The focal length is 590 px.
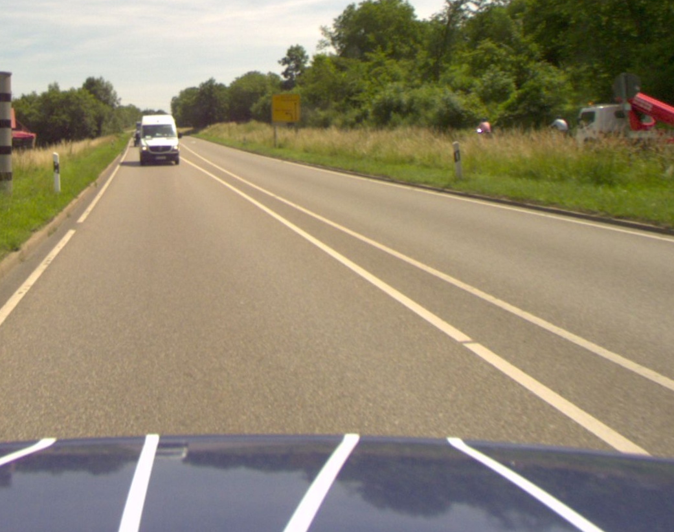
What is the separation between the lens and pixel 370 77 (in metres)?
68.4

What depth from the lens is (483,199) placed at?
1391cm

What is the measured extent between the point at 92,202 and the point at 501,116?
94.8 ft

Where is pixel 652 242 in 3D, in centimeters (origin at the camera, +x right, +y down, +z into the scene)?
(402, -47, 978)

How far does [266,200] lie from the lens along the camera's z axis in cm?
1422

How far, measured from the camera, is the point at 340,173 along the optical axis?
22.3 m

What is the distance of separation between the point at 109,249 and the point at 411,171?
12846 millimetres

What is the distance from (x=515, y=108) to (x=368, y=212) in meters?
27.6

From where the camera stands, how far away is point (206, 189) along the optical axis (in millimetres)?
16567

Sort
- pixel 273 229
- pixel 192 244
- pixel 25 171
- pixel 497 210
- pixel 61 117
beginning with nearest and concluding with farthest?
pixel 192 244 < pixel 273 229 < pixel 497 210 < pixel 25 171 < pixel 61 117

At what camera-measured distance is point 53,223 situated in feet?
31.5

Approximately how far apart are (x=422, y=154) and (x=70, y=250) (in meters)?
15.7

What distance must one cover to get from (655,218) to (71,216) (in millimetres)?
9659

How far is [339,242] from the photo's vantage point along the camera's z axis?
30.3 feet

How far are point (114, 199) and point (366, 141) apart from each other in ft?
51.7

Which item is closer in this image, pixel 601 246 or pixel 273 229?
pixel 601 246

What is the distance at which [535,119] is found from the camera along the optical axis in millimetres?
36446

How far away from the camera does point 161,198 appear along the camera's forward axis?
589 inches

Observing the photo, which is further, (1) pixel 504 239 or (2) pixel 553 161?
(2) pixel 553 161

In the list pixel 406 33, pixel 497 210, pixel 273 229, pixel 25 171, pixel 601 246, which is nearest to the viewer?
pixel 601 246

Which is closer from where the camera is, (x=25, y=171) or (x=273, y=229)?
(x=273, y=229)

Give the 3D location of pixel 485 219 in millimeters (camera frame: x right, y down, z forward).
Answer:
(2446, -921, 11886)

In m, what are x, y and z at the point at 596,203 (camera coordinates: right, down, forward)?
(4.18, -1.21, 11.94)
